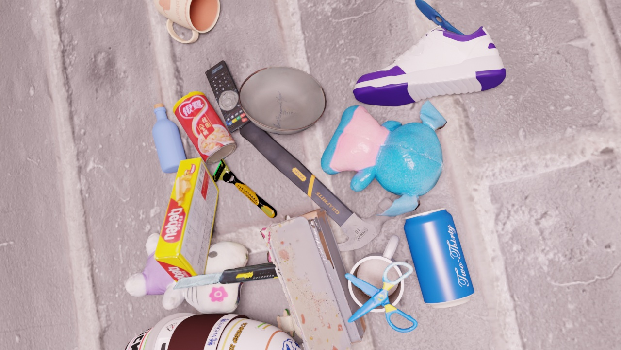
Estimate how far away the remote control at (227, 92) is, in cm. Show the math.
Edges: (214, 65), (240, 127)
True size across the view ~ 12.5 cm
Size in the image = sqrt((240 - 214)**2 + (127 - 65)**2) = 67 px
Focal length ~ 450 px
Distance from the camera = focal length * true size / size in the image = 450 * 12.5 / 67 = 84.0 cm
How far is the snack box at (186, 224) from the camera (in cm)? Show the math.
Edges: (201, 158), (173, 265)
True size across the view ~ 18.3 cm
Size in the image = sqrt((201 - 173)**2 + (265 - 158)**2) = 111 px
Distance from the camera = focal length * true size / size in the image = 450 * 18.3 / 111 = 74.2 cm
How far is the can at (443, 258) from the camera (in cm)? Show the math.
Edges: (425, 212), (451, 306)
True size across the view ~ 15.6 cm
Size in the image = sqrt((451 - 425)**2 + (306 - 212)**2) = 98 px
Distance from the camera = focal length * true size / size in the image = 450 * 15.6 / 98 = 71.6 cm
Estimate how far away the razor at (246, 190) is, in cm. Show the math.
Edges: (218, 164), (273, 218)
True size across the view ~ 14.0 cm
Size in the image = sqrt((273 - 218)**2 + (218 - 164)**2) = 77 px
Distance from the camera = focal length * true size / size in the image = 450 * 14.0 / 77 = 81.8 cm
